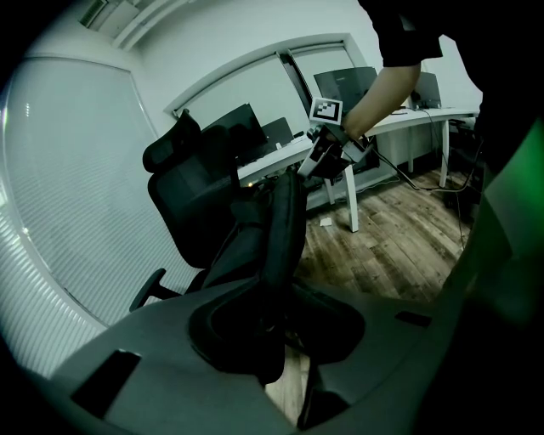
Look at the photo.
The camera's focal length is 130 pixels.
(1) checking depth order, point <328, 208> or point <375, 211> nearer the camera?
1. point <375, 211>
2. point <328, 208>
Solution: 1
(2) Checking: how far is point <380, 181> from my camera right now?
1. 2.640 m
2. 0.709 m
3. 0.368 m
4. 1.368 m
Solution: 4
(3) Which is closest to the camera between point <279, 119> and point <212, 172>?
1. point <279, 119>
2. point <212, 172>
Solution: 2
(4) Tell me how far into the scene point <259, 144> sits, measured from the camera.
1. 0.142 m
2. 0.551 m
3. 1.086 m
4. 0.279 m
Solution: 3
